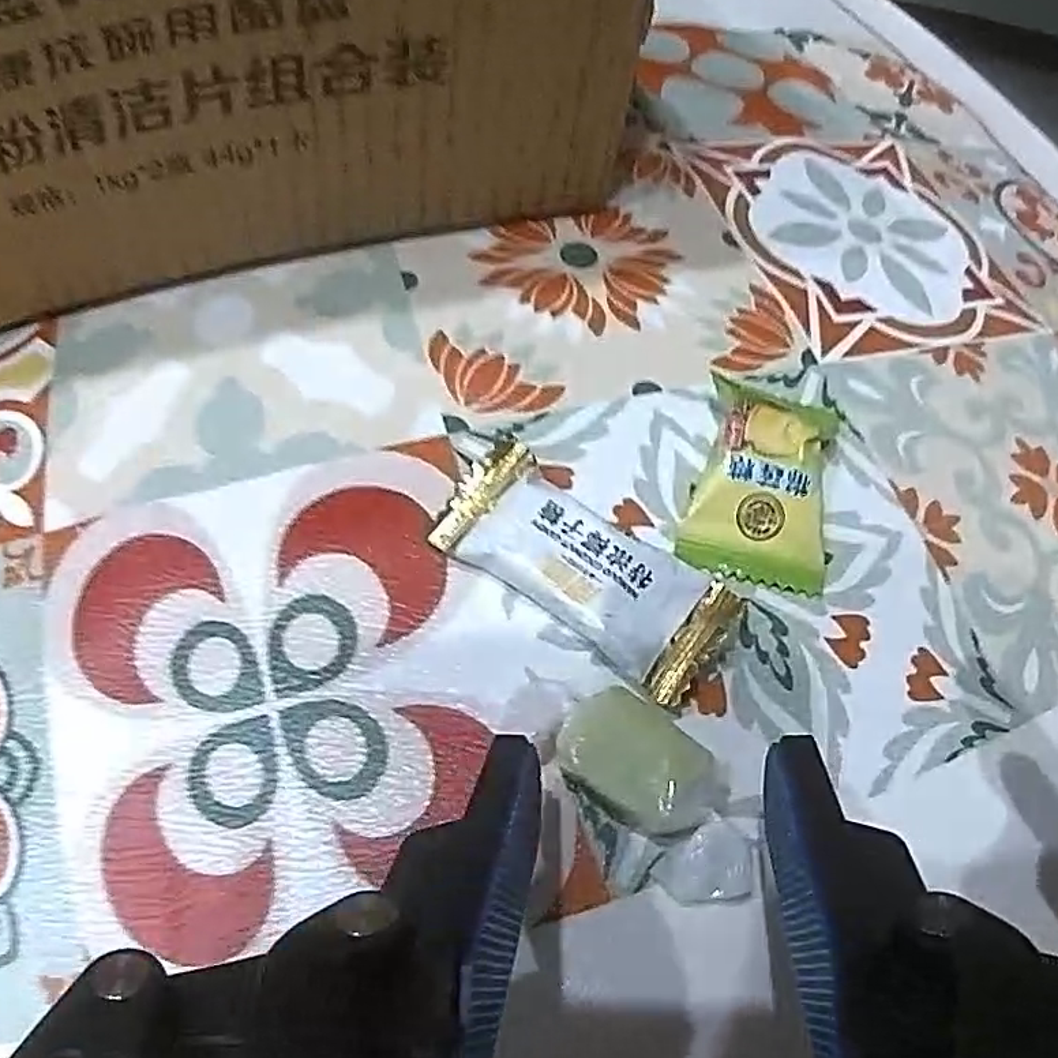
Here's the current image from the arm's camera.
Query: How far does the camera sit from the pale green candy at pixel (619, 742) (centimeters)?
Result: roughly 14.1 centimeters
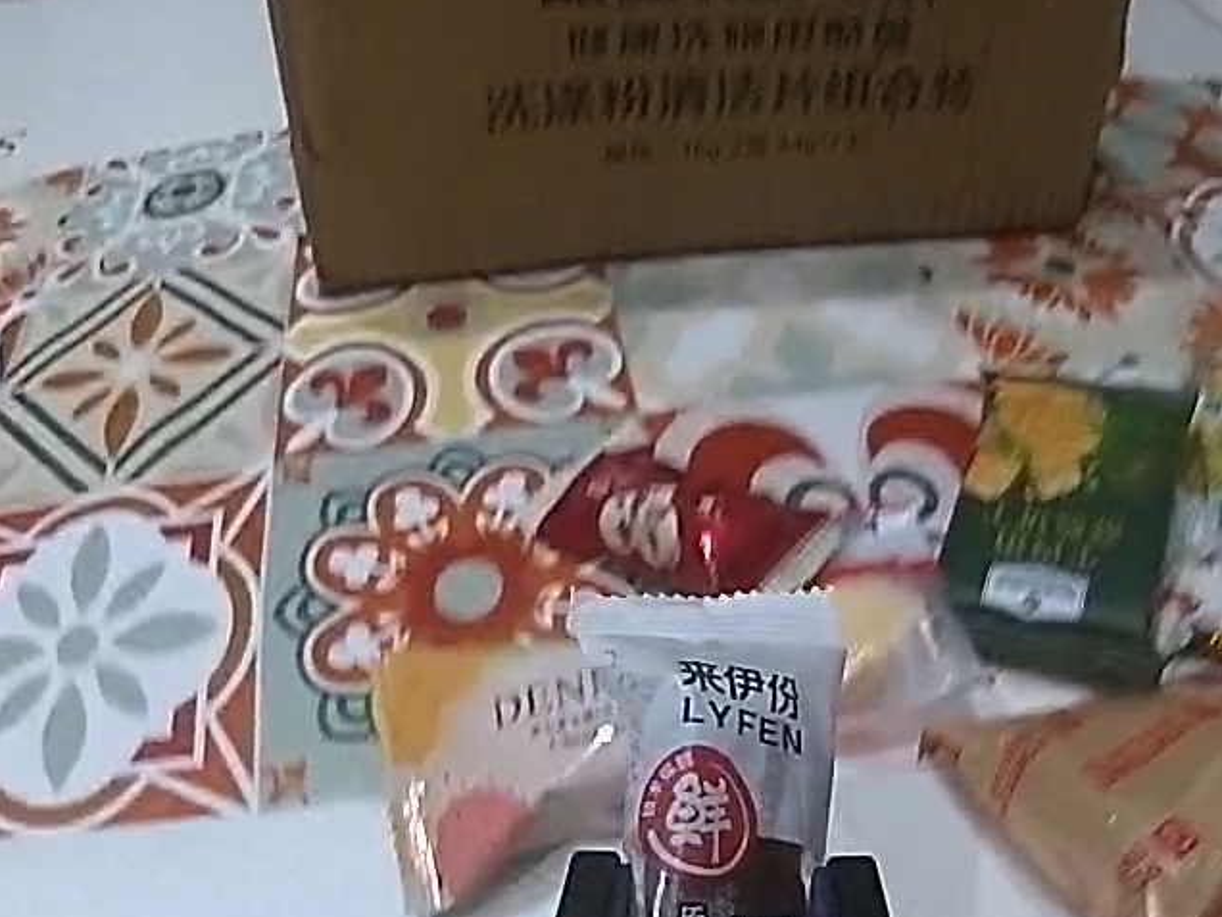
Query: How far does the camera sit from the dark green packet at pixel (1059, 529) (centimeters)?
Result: roughly 24.2 centimeters
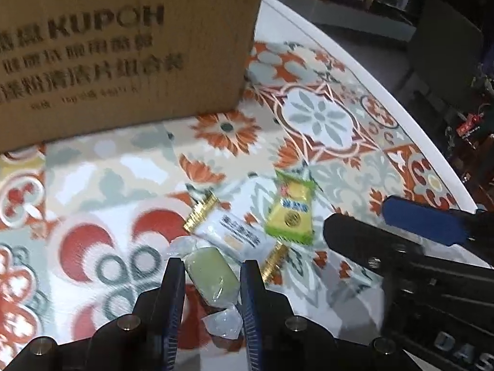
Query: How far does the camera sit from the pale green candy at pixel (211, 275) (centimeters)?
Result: roughly 12.7 centimeters
